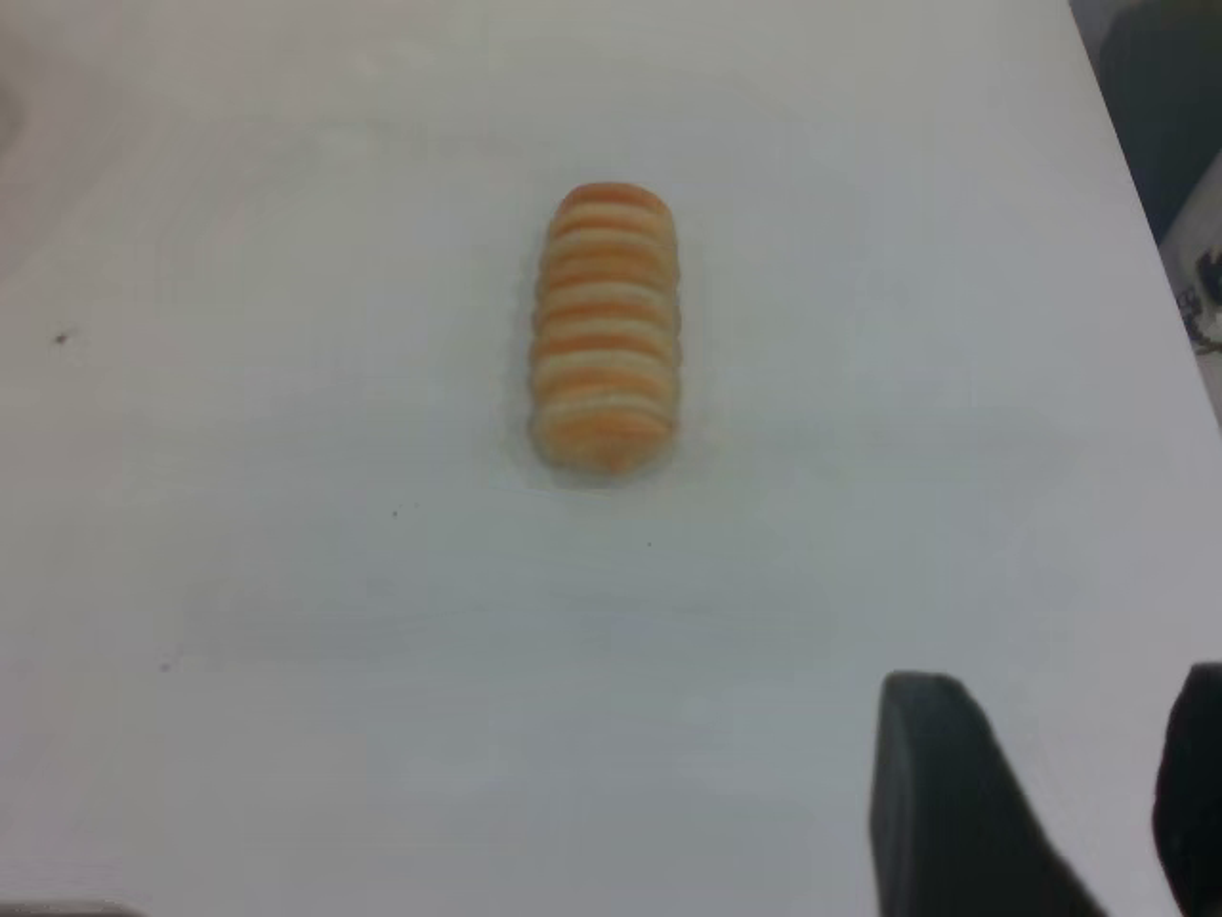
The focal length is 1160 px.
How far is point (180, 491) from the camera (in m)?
0.476
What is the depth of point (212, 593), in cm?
45.3
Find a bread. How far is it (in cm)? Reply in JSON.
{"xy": [604, 354], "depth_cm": 46.8}
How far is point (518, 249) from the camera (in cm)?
55.0
